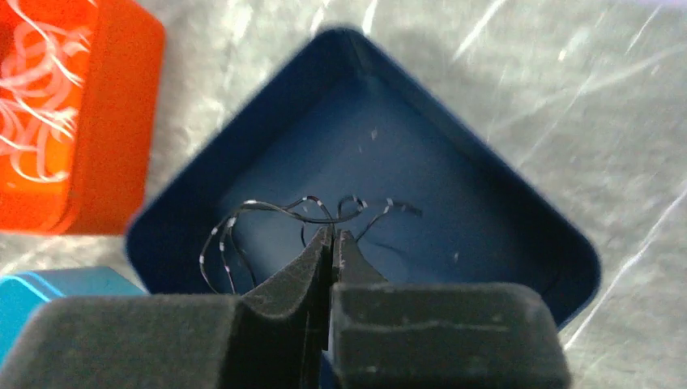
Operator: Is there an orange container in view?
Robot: Yes, there is.
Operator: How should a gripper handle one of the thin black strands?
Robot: Pinch it gently between the fingertips and lift it slowly so it doesn't snag on the others.
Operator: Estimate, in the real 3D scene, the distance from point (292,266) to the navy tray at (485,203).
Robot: Roughly 14.5 cm in a straight line.
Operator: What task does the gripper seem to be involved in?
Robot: It seems to be sorting thin, flexible strands into containers by colour.
